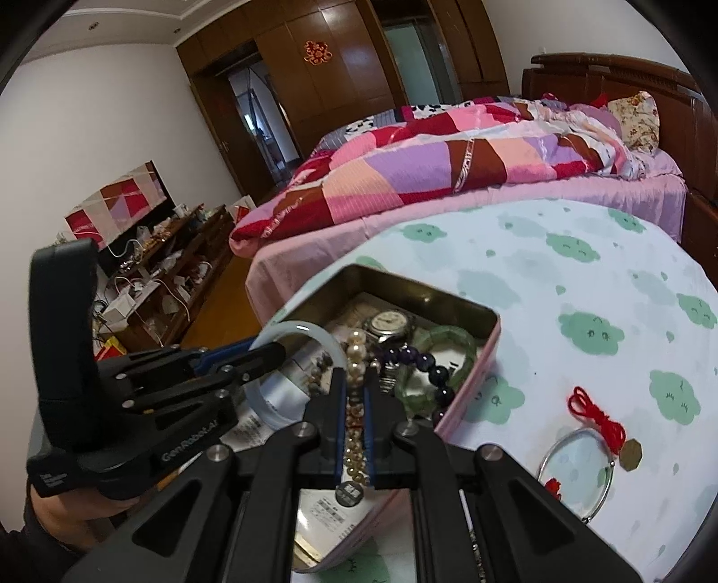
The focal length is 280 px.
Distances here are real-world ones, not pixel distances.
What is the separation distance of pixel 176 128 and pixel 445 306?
3.09 metres

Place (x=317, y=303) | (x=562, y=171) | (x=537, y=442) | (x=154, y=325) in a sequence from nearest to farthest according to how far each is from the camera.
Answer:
1. (x=537, y=442)
2. (x=317, y=303)
3. (x=562, y=171)
4. (x=154, y=325)

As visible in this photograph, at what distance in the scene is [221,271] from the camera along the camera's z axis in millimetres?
1974

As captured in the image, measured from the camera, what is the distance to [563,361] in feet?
0.52

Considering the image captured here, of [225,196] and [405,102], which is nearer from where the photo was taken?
[405,102]

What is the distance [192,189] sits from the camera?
218.3 cm

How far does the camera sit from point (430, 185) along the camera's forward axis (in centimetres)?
71.1

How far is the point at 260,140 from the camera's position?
138.01 inches

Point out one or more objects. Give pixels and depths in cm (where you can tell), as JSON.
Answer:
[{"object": "tablecloth", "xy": [583, 278], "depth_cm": 19.7}, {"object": "pearl necklace", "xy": [356, 354]}, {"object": "green bangle", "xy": [455, 338]}, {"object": "gold tag", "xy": [630, 455]}, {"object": "open metal tin", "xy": [488, 329]}, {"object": "cluttered low shelf", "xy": [157, 278], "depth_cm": 134.3}]

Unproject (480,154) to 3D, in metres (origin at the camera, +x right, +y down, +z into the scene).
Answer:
(0.396, -0.462, 0.677)

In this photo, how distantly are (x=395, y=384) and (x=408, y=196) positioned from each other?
26.37 inches

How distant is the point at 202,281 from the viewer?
1748 mm

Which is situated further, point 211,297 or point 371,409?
point 211,297

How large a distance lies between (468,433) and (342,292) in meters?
0.17

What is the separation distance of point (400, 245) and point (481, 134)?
79.5 centimetres

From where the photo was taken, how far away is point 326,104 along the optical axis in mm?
2450

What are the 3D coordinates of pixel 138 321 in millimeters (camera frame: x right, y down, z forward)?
(-1159, 86, 1180)

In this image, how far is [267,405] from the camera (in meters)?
0.17
